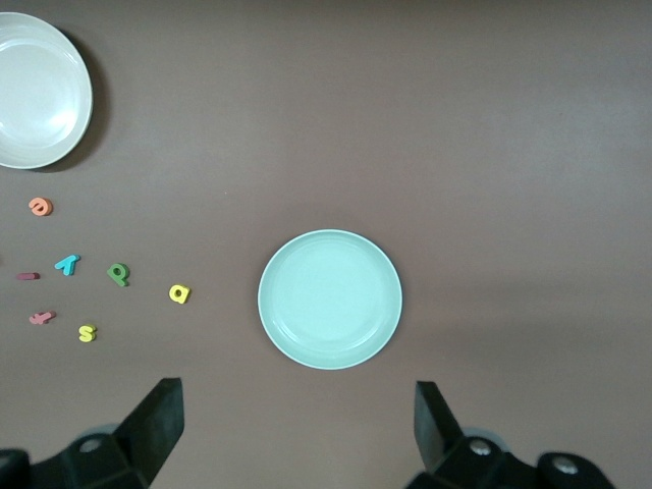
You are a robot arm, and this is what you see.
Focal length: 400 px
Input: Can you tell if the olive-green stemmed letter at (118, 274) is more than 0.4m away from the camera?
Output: yes
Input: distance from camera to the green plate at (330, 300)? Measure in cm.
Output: approx. 56.4cm
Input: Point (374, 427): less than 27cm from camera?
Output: no
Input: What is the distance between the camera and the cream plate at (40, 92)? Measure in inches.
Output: approx. 21.1in
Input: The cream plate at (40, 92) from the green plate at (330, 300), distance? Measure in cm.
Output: approx. 49.3cm
